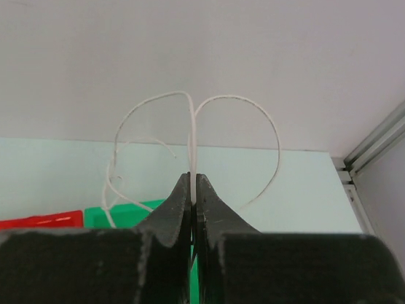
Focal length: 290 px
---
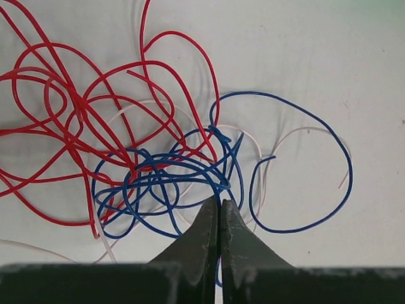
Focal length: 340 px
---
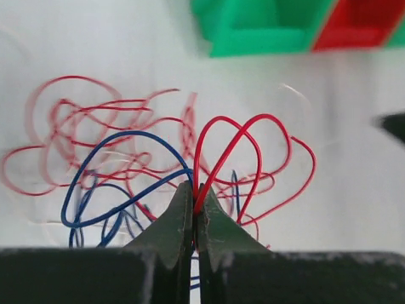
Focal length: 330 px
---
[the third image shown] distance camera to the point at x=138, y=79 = 30.8 centimetres.
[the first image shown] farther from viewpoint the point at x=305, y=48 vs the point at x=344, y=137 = The point at x=344, y=137.
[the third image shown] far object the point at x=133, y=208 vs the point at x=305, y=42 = The point at x=305, y=42.
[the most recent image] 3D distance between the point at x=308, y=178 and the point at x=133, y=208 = 21.2 centimetres.
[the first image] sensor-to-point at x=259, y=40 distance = 34.1 centimetres.
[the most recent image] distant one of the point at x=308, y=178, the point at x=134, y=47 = The point at x=308, y=178.
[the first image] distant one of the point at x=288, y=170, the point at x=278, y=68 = The point at x=288, y=170.
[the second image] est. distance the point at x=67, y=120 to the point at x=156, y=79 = 5.5 centimetres.
